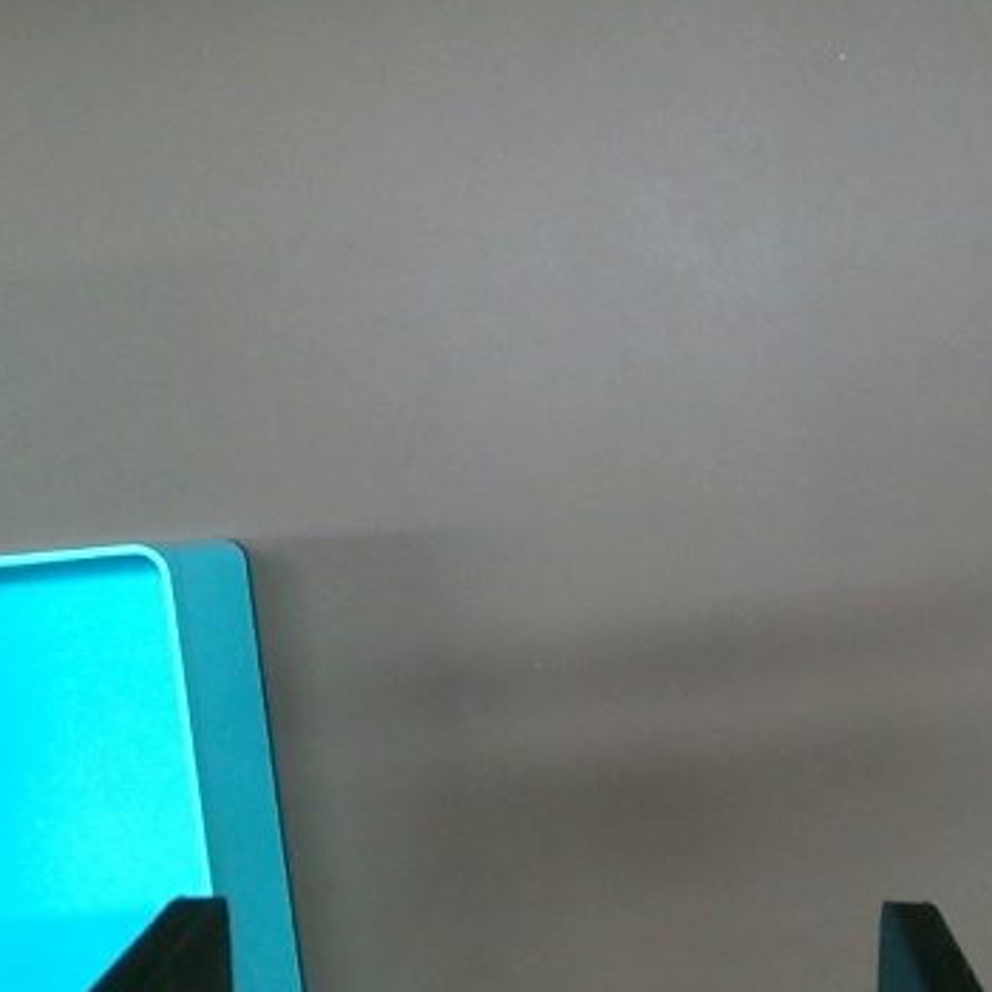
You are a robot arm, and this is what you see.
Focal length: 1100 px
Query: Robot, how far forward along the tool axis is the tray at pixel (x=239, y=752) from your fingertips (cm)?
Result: Approximately 35.4 centimetres.
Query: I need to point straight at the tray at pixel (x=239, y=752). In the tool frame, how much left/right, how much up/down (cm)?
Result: It's 17.7 centimetres to the left and 8.7 centimetres down.
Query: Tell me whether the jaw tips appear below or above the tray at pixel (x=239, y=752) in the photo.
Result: The jaw tips appear below the tray at pixel (x=239, y=752) in the photo.
